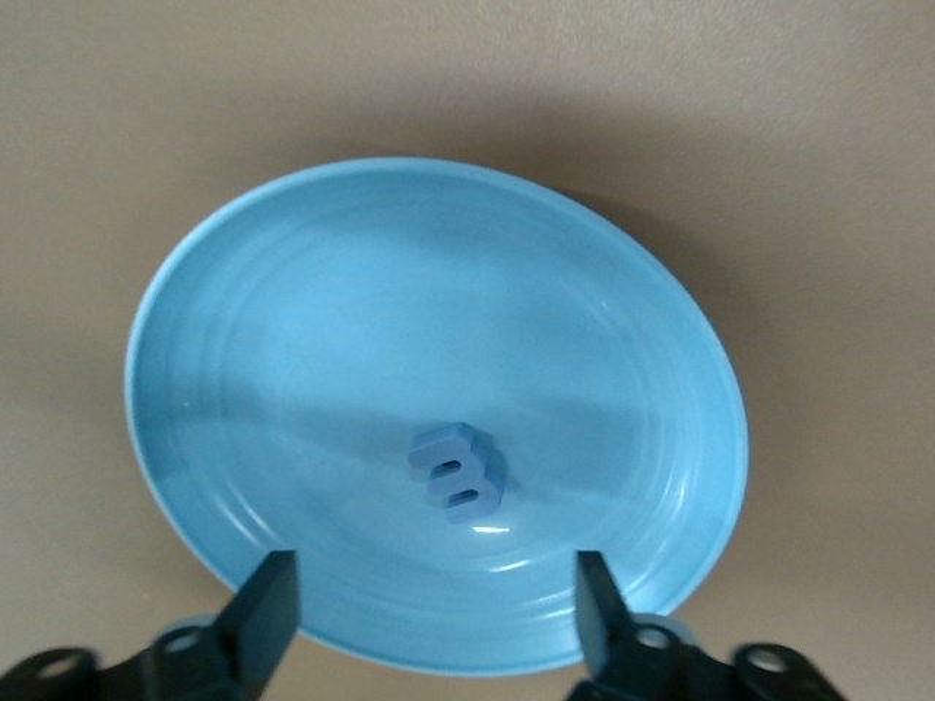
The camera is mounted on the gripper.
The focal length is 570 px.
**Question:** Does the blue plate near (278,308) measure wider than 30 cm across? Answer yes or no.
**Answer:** no

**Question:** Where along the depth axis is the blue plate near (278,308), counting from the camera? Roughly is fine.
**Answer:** It's roughly 18 cm from the lens.

